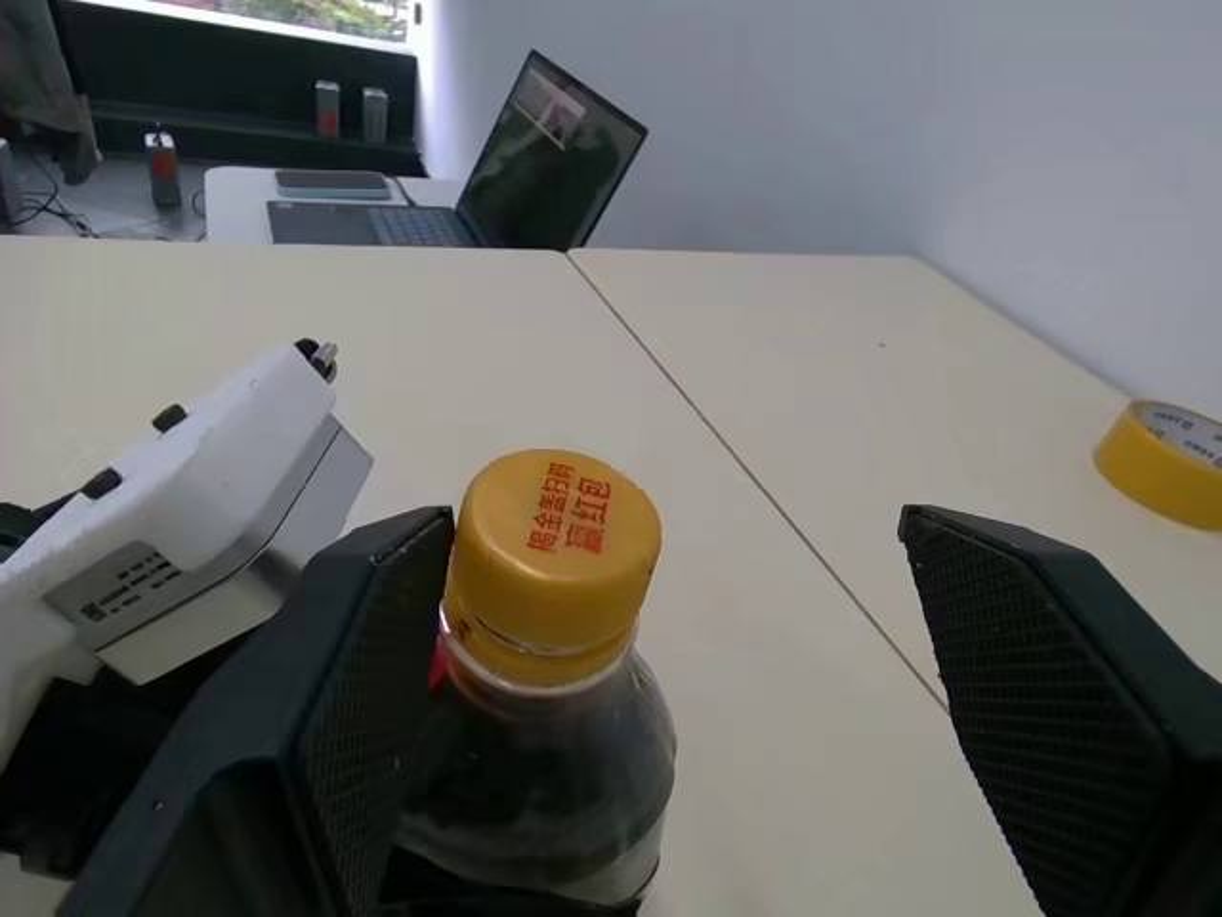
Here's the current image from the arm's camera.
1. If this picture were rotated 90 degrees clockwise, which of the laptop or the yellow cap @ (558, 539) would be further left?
the yellow cap
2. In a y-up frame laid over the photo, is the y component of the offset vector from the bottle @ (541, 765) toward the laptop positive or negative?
positive
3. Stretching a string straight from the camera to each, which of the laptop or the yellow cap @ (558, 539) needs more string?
the laptop
